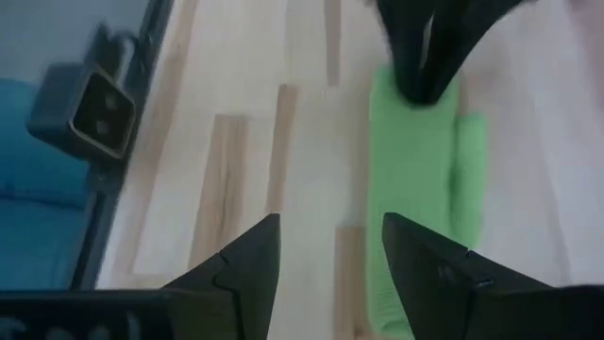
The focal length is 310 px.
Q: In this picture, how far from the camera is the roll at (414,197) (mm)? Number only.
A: 182
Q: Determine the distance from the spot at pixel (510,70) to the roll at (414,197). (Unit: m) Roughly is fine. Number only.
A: 0.13
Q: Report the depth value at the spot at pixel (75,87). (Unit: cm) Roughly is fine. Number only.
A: 17
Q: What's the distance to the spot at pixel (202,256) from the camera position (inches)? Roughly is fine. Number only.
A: 7
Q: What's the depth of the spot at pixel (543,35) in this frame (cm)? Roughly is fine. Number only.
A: 23
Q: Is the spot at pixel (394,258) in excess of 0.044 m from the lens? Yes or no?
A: yes
